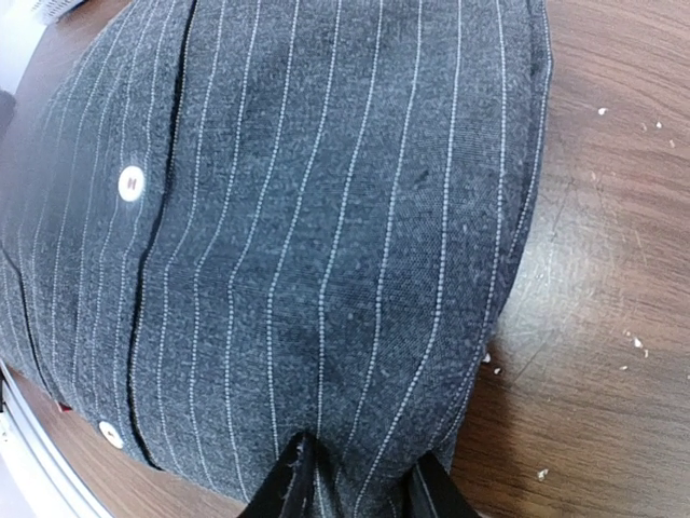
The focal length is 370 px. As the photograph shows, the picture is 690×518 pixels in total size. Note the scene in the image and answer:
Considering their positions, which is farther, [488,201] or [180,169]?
[180,169]

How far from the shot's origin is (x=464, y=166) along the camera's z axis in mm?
87

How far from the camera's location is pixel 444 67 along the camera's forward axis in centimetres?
9.1

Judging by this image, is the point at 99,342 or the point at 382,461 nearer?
the point at 382,461

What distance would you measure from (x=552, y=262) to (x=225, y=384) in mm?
100

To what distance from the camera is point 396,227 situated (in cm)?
9.0

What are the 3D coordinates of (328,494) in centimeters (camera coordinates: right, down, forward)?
(-0.6, 6.7, 8.8)

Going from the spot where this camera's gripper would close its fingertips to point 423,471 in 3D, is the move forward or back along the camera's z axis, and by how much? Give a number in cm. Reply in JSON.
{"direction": "back", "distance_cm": 2.0}

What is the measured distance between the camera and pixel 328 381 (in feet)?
0.291

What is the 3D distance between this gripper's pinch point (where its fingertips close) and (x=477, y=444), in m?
0.038

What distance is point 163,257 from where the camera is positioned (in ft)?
0.340

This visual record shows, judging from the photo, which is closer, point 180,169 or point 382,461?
point 382,461

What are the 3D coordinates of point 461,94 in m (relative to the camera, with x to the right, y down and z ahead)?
(0.030, -0.044, 0.089)

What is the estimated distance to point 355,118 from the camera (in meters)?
0.097

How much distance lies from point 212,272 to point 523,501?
121 millimetres

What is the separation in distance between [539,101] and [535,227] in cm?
3.8

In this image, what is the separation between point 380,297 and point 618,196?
81mm

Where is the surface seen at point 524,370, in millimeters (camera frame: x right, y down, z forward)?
(52, 34, 97)

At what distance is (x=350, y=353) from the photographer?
0.088 m

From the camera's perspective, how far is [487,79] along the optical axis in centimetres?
8.8

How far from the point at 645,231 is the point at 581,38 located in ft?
0.240

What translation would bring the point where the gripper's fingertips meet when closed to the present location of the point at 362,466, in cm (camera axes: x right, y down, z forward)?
(0.2, -0.1, -0.9)

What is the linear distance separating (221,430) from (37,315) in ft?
0.304

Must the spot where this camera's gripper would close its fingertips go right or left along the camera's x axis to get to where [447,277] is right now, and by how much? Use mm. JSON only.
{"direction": "right", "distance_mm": 22}

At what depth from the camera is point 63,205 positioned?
0.110m
